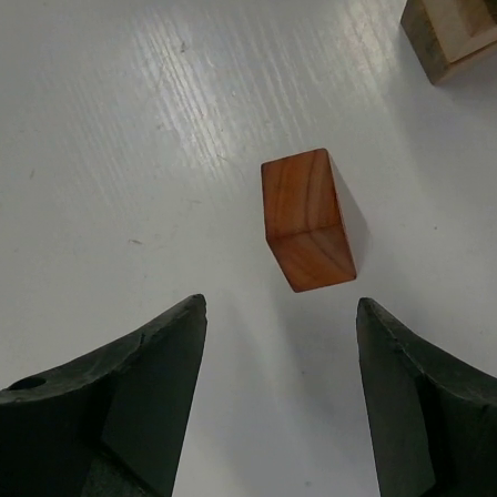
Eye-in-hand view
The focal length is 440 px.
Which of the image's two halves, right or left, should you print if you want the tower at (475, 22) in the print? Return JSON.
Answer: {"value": "right"}
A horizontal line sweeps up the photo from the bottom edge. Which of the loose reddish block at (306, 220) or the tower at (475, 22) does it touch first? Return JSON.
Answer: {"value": "the loose reddish block"}
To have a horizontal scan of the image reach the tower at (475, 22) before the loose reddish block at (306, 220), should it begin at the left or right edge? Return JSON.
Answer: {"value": "right"}
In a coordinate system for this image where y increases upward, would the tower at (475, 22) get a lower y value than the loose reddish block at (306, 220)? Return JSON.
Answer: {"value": "no"}
